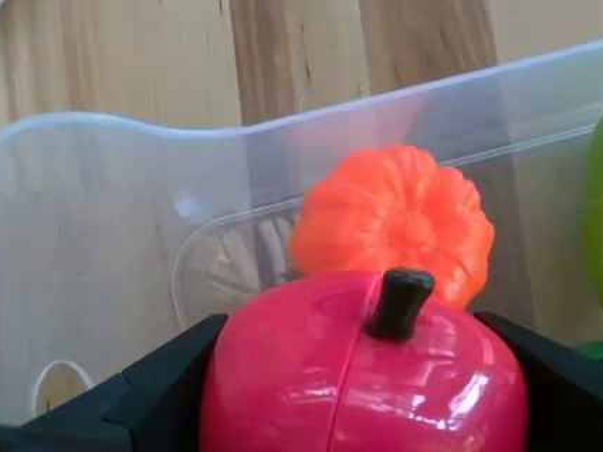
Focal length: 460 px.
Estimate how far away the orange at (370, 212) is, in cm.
11.4
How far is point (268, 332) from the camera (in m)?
0.079
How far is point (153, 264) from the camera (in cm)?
15.0
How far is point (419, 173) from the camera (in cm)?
11.6
